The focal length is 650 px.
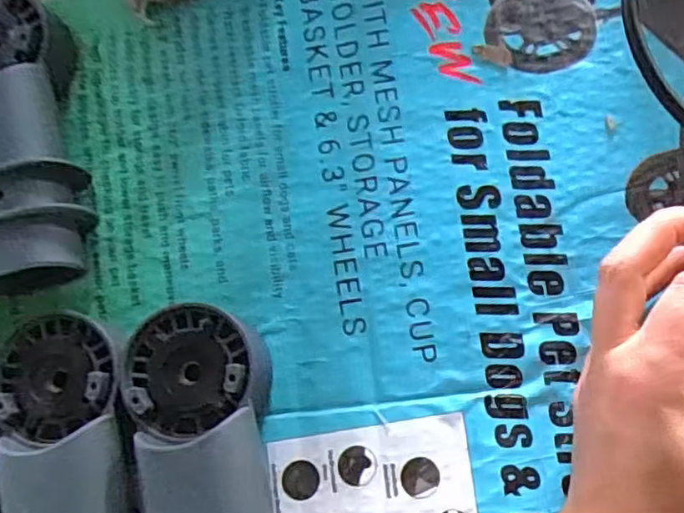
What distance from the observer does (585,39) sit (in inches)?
13.06

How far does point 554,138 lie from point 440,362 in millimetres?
126

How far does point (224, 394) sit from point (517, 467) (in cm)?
14.3

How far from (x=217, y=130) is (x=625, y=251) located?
0.227 meters

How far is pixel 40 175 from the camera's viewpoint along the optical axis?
1.200 ft

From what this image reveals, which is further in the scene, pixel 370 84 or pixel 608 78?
pixel 370 84

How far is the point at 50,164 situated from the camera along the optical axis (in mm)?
371

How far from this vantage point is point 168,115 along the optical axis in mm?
385

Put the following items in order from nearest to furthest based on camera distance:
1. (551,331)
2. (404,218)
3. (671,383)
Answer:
(671,383), (551,331), (404,218)

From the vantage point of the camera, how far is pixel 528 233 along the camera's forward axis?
1.035 ft

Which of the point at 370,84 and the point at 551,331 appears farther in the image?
the point at 370,84

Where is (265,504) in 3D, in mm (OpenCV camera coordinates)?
(-34, 116, 300)

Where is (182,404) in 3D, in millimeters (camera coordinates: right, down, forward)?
(-74, 73, 323)

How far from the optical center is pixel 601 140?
31.6cm

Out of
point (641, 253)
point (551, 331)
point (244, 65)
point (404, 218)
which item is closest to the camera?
point (641, 253)

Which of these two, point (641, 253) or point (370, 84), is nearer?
point (641, 253)

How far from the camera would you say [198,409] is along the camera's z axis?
1.053 ft

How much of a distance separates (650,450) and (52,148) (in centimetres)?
32.5

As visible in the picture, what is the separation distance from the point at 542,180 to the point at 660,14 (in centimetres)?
10.2

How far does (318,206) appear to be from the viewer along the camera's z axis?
34.8 centimetres

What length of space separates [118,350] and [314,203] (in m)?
0.119

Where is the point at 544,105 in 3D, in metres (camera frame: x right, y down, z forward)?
(0.104, -0.075, 0.329)

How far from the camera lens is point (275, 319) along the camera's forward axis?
1.116 ft
